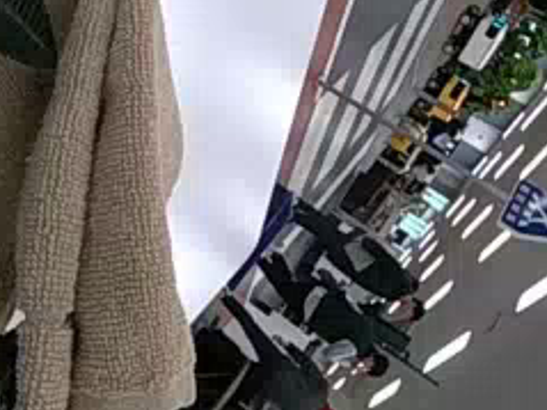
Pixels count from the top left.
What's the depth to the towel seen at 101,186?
0.17 metres

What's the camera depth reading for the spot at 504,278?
5.88 metres

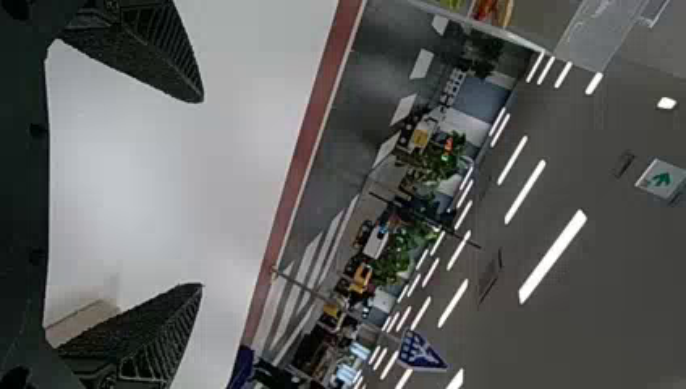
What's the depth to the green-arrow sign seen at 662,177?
2.48 metres

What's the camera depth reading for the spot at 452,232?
7.79 metres

